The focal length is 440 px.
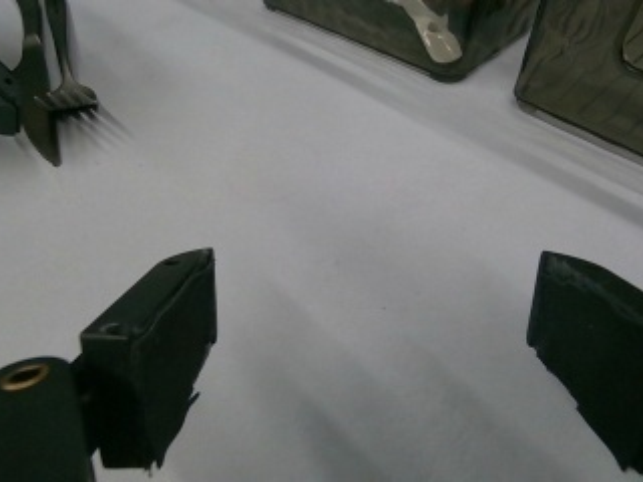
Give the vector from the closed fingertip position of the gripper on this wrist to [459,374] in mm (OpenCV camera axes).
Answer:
(27, 31, 8)

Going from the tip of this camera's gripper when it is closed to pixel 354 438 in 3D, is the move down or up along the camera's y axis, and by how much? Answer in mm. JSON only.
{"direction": "down", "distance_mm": 45}

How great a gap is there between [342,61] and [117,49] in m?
0.14

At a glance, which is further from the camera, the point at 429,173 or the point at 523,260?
the point at 429,173

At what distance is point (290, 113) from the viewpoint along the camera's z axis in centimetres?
20.4

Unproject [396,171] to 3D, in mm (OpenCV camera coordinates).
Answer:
(30, -27, 173)

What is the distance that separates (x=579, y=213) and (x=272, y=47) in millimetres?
181

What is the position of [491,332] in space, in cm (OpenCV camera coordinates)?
(5.0, 2.7, 12.7)

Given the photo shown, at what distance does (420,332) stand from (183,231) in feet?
0.31

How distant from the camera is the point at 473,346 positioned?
12.5 centimetres

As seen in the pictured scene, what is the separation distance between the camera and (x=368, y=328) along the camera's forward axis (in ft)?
0.43

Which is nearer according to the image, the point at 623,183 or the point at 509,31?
the point at 623,183

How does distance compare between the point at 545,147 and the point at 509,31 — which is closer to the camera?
the point at 545,147

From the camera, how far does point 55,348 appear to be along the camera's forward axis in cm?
13.7

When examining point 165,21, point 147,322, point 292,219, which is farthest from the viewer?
point 165,21

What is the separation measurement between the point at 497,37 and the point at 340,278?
152 mm

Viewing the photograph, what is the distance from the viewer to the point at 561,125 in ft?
0.59

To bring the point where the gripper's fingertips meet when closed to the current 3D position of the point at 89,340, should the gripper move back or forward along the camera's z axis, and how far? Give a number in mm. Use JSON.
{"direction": "back", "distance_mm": 52}

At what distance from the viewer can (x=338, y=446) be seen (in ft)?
0.37

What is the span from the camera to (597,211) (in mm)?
150

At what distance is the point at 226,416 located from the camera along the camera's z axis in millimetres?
121

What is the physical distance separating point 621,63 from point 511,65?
0.07 m

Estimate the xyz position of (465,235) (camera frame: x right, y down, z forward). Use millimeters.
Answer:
(50, -2, 150)

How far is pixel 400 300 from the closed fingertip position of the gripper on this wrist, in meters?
0.03

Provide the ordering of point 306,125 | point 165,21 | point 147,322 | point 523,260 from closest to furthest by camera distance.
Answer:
point 147,322, point 523,260, point 306,125, point 165,21

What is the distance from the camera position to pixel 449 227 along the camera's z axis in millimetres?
152

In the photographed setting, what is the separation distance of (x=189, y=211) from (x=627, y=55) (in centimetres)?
16.8
